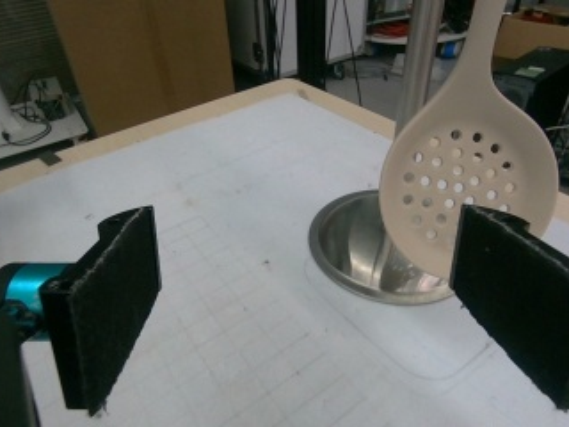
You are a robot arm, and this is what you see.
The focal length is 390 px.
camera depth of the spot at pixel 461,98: 19.2 cm
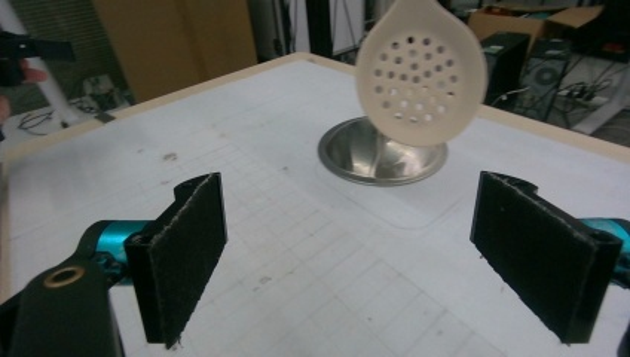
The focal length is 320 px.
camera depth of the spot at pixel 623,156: 32.5 cm
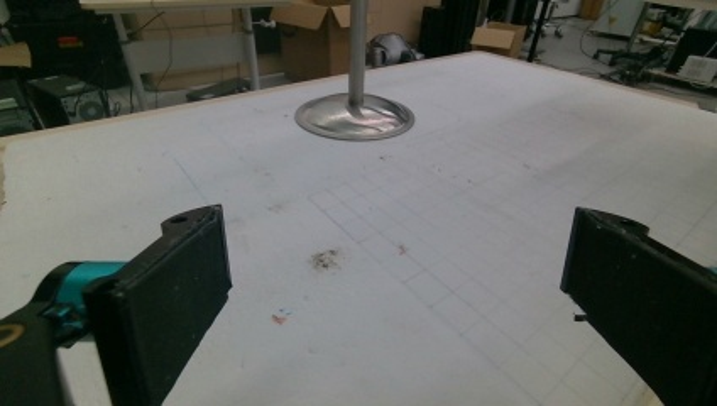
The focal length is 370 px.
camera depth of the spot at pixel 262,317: 21.4 cm
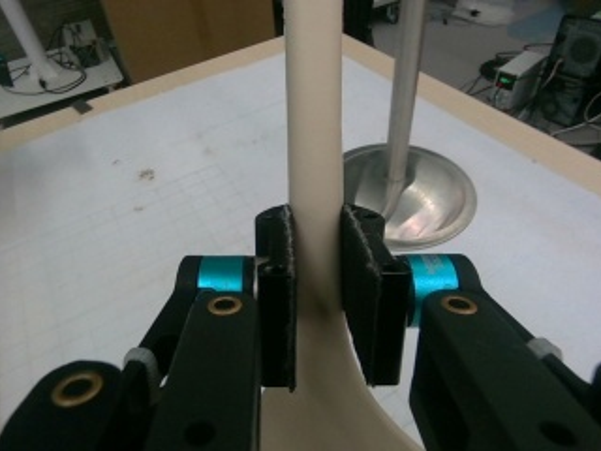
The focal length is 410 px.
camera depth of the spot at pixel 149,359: 6.3 cm
